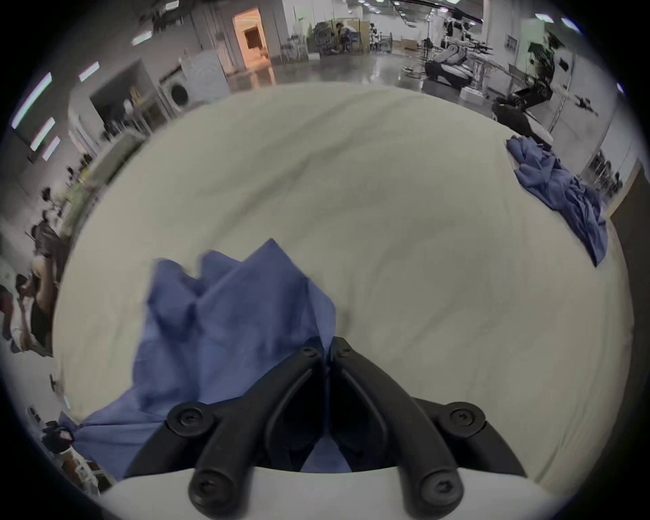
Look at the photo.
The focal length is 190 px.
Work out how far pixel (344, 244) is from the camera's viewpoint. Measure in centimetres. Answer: It's about 14.6 centimetres away.
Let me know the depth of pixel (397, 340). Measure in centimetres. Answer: Depth: 11.3 centimetres.
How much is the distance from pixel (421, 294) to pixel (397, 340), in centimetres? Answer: ~3.7 centimetres
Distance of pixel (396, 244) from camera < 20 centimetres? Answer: Yes.
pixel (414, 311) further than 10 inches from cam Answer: No.
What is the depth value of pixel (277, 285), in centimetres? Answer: Roughly 12.2 centimetres from the viewpoint.
